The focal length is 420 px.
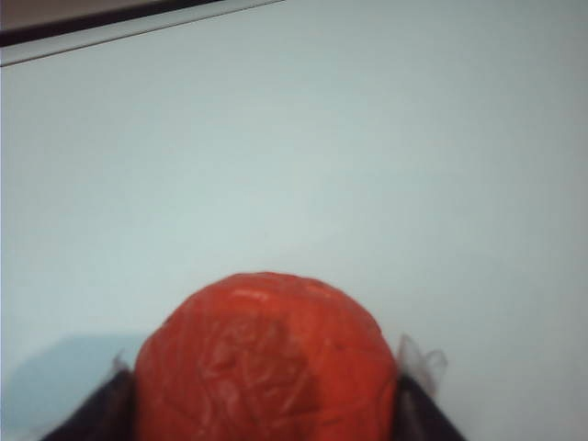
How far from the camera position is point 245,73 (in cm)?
25.7

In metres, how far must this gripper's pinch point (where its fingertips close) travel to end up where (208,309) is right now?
0.022

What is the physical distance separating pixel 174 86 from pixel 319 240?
0.123 meters

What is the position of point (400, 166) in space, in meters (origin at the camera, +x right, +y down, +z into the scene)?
(0.056, -0.031, 0.238)

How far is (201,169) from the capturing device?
0.204 meters

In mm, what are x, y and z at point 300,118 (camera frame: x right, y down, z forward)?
(-1, -60, 244)

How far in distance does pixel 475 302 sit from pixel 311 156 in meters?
0.109

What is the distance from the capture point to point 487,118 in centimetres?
28.9

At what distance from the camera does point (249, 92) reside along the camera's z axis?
24.8cm

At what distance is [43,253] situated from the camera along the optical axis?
16.1 cm

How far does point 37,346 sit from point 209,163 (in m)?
0.107

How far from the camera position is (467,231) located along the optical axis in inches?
8.62

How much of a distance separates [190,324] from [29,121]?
0.521ft

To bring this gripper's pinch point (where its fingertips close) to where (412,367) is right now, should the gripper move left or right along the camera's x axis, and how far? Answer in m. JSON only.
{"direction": "right", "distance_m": 0.054}

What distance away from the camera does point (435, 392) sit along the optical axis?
163 millimetres

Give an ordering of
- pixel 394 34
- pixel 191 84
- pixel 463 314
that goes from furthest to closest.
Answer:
pixel 394 34
pixel 191 84
pixel 463 314

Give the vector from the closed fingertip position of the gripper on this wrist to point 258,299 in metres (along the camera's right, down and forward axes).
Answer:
(-0.001, -0.019, 0.005)

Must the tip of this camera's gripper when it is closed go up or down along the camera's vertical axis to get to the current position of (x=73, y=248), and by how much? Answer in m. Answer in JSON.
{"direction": "up", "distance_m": 0.027}

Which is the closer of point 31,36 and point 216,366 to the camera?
point 216,366

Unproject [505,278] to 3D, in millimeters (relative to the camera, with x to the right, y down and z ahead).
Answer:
(100, 28, 206)

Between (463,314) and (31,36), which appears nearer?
(463,314)

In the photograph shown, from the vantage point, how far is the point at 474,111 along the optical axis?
290 mm

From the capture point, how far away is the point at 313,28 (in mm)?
309

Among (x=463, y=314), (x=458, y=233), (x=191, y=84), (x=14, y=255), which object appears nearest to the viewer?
(x=14, y=255)

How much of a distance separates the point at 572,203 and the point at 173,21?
10.82 inches

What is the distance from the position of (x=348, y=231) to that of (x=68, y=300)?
121 mm

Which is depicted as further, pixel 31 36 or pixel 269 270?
pixel 31 36
